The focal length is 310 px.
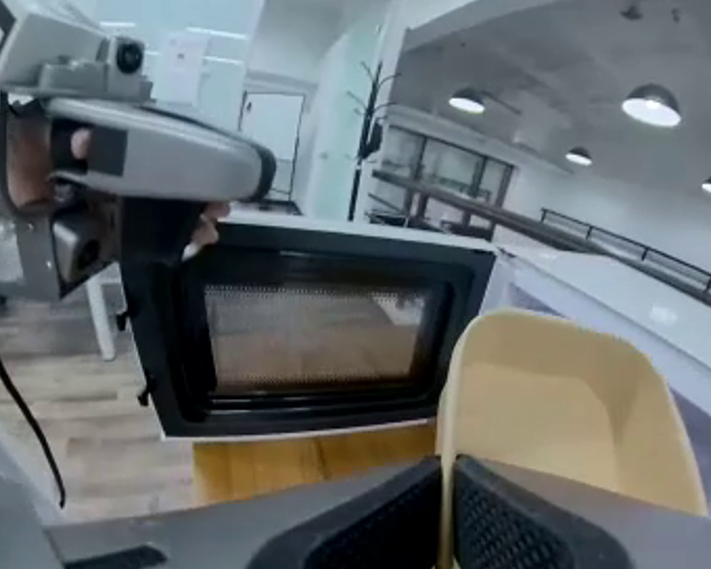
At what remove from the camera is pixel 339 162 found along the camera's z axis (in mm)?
2644

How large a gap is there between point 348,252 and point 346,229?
0.063ft

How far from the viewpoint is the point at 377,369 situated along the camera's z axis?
1.155 feet

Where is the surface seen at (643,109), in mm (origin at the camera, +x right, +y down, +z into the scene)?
(2091, -1462, 1631)

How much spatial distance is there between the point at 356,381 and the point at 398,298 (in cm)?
11.6

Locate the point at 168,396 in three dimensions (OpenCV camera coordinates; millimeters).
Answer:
(-187, 103, 297)

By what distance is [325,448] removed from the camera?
1.134 feet

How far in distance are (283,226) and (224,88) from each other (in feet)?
7.36

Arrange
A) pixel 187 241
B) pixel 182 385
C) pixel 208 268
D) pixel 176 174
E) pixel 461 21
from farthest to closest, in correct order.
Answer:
pixel 461 21 > pixel 182 385 > pixel 208 268 > pixel 187 241 > pixel 176 174

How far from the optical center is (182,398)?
0.31 meters

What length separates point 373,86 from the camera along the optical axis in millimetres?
2053

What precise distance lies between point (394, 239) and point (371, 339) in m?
0.12

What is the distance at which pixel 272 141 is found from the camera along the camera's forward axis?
4239 millimetres

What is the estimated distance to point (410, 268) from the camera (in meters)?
0.29

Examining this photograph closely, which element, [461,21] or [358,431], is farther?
[461,21]

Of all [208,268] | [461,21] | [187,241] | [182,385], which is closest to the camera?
[187,241]

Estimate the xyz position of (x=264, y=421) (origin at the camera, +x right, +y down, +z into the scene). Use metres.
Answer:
(-0.104, 0.144, 0.335)

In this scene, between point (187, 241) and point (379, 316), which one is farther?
point (379, 316)

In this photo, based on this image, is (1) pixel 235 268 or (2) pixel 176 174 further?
(1) pixel 235 268

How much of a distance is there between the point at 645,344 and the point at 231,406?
38.5 centimetres

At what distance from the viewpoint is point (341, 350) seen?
33.5 centimetres

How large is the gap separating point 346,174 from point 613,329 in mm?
2487

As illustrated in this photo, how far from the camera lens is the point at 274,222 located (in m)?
0.26
